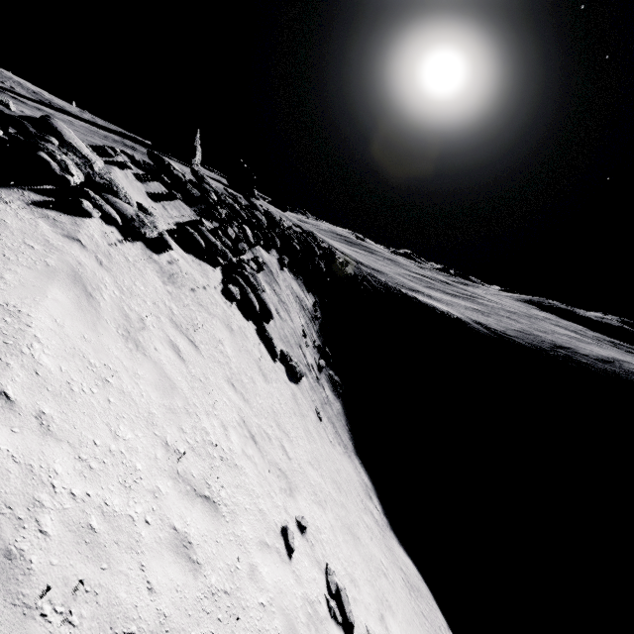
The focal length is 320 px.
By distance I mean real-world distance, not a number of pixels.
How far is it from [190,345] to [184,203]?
35.4 feet

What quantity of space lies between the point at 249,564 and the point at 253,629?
875 mm

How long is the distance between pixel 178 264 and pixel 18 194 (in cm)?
455

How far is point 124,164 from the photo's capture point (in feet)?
39.5

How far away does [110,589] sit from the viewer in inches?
124

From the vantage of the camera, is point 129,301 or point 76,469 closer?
point 76,469

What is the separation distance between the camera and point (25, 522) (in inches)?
110

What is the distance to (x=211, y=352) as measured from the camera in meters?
9.25

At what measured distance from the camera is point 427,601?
15.2 metres

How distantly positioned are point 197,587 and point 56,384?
3201 millimetres

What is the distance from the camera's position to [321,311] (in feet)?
90.5

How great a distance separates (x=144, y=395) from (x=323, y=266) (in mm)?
27695

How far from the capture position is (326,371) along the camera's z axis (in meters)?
22.4

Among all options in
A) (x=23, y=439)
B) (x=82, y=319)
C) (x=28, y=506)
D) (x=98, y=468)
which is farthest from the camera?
(x=82, y=319)

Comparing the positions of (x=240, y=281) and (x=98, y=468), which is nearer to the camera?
(x=98, y=468)

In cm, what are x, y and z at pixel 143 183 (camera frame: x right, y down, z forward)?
(-732, -561, 1335)

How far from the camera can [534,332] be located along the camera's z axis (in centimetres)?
7462

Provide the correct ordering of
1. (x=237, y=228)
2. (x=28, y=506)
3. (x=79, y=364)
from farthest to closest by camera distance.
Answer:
(x=237, y=228), (x=79, y=364), (x=28, y=506)

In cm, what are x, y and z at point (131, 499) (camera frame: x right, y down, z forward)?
(-234, 230, 399)

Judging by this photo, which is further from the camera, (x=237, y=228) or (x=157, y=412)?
(x=237, y=228)

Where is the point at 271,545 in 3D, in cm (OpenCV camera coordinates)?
(-92, 467, 648)

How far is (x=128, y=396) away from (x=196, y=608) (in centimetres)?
302

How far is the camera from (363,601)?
9.77 meters
